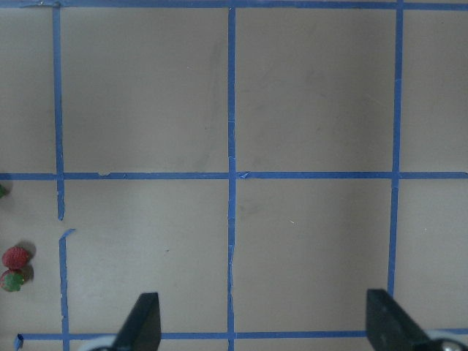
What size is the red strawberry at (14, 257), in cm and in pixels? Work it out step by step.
True span ≈ 3.1 cm
Opposite edges: (10, 268), (20, 247)
Span in the image = √((20 - 10)² + (268 - 247)²) = 23 px
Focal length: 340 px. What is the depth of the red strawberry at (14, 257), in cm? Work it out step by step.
Depth = focal length · true span / span in the image = 340 · 3.1 / 23 = 45.8 cm
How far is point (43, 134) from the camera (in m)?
0.48
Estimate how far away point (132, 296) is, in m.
0.49
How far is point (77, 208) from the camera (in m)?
0.48
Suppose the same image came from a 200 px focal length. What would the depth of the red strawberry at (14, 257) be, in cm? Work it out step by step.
Depth = focal length · true span / span in the image = 200 · 3.1 / 23 = 27.0 cm
